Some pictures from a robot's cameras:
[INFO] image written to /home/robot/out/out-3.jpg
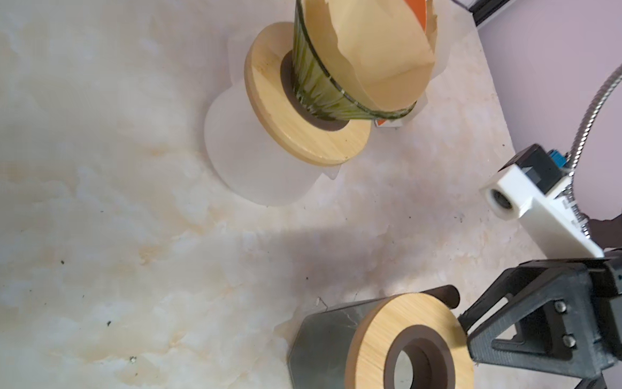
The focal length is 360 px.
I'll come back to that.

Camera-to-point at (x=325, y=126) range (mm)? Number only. 255
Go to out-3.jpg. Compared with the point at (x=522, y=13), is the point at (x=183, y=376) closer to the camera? yes
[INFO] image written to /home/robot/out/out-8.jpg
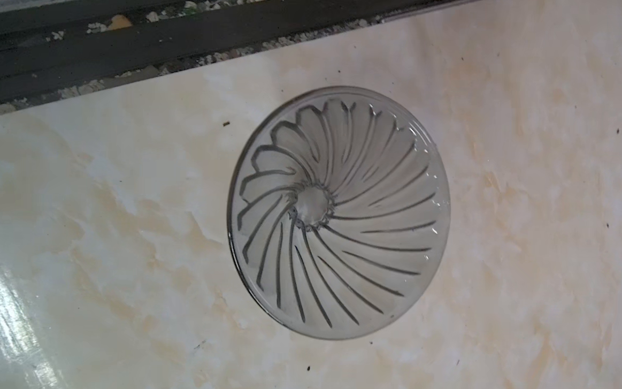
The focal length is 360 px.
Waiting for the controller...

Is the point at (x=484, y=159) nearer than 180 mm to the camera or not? no
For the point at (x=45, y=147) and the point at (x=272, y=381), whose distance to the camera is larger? point at (x=272, y=381)
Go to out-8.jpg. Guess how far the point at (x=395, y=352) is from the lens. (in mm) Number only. 270
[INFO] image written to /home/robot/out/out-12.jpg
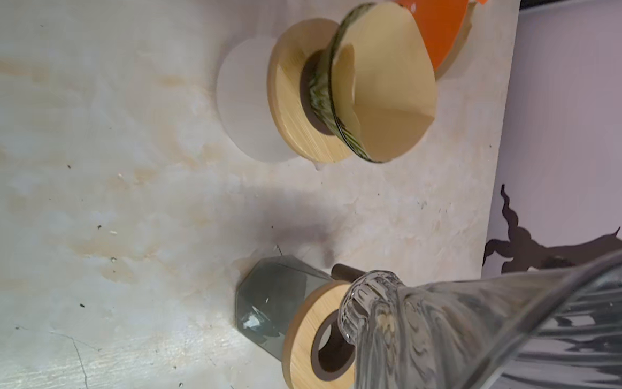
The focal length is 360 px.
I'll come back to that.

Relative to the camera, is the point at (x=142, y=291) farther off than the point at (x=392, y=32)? yes
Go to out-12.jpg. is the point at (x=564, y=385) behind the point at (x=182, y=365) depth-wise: no
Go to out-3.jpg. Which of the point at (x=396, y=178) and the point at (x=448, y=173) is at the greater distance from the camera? point at (x=448, y=173)
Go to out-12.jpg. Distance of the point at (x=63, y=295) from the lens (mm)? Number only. 278
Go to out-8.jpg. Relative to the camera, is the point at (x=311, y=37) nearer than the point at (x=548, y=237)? yes
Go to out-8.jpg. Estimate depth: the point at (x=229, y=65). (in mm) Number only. 232
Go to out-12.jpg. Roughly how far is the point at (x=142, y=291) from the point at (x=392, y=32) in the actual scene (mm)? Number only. 268
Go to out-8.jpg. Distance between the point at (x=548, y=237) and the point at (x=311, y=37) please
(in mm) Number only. 267
